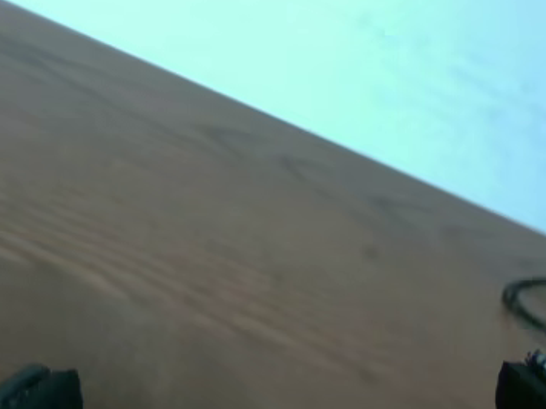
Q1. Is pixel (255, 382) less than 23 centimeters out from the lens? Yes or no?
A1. No.

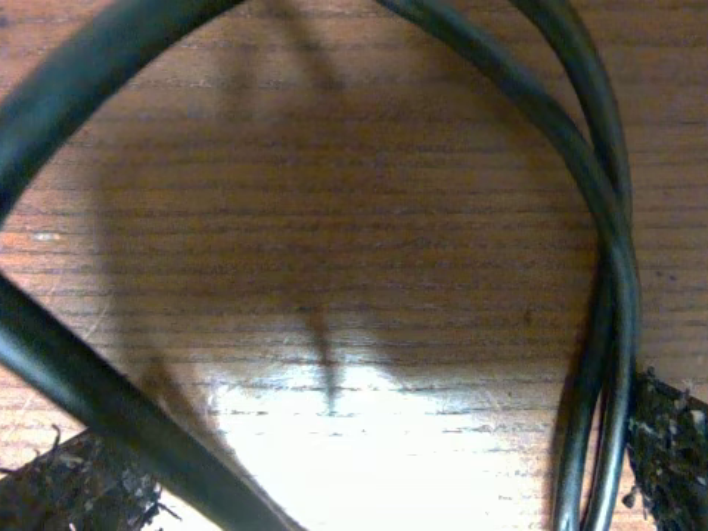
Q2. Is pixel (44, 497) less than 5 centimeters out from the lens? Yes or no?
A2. No.

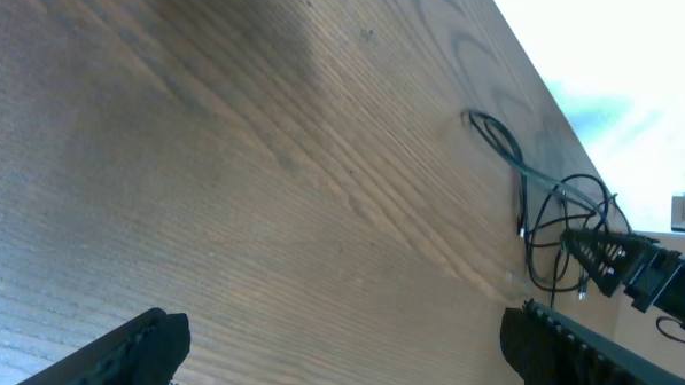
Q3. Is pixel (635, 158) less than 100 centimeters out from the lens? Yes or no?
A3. Yes.

